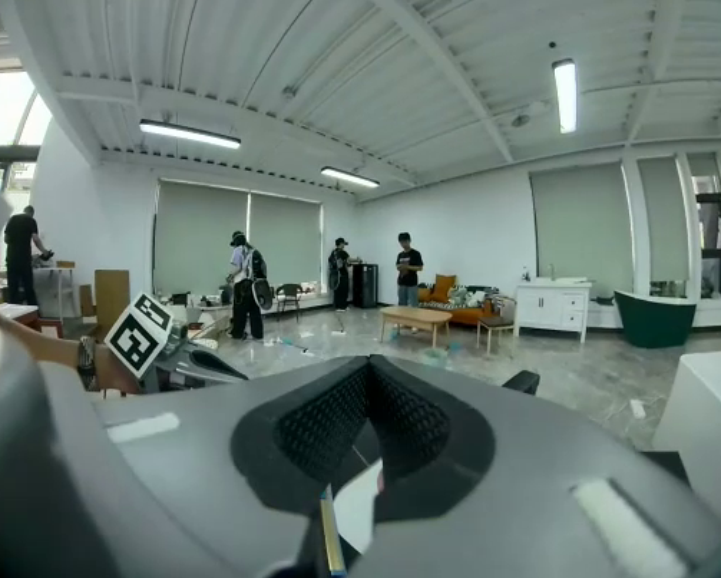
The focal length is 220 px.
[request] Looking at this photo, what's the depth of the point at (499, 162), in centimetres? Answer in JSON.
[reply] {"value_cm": 275.8}
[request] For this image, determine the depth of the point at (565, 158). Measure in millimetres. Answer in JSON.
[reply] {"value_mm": 2187}
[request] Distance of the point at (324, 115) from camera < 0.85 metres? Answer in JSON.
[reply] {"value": false}
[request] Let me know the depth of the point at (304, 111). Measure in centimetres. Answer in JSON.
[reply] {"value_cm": 195.8}
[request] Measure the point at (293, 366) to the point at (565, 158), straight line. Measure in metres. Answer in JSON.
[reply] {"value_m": 4.872}
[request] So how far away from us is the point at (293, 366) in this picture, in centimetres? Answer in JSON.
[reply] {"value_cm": 235.7}
